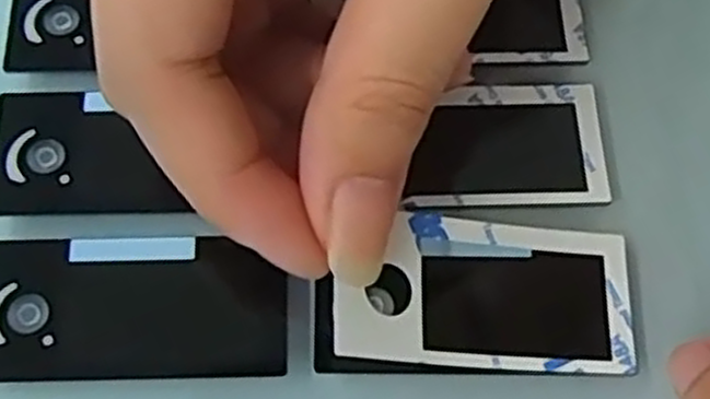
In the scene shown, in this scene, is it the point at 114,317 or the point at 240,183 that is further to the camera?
the point at 114,317

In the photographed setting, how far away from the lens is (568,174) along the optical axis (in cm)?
17.5

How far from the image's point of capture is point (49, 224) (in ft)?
0.551

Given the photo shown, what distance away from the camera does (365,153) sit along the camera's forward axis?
0.138 metres

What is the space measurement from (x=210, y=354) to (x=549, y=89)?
89mm

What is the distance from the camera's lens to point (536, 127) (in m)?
0.180

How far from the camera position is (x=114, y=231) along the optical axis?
0.550ft

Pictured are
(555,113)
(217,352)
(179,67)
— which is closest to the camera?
(179,67)

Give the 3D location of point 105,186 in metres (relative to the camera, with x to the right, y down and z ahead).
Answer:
(-0.050, -0.003, 0.172)

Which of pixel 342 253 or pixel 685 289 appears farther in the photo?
pixel 685 289

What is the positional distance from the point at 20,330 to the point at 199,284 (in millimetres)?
34

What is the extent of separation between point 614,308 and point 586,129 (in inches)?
1.51

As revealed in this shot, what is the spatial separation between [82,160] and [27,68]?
2.6 cm

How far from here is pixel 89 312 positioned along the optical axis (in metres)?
0.161

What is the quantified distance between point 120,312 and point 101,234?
0.054 feet

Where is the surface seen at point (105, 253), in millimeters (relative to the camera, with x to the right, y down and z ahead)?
(-48, 10, 166)

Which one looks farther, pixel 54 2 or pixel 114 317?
pixel 54 2

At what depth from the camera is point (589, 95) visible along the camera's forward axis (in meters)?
0.182

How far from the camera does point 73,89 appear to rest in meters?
0.180

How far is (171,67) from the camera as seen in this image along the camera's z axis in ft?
0.421

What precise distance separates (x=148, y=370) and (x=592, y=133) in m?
0.100

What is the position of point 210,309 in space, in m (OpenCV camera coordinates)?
(-0.027, 0.021, 0.163)

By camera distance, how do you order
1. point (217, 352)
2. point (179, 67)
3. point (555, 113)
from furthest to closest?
point (555, 113) → point (217, 352) → point (179, 67)
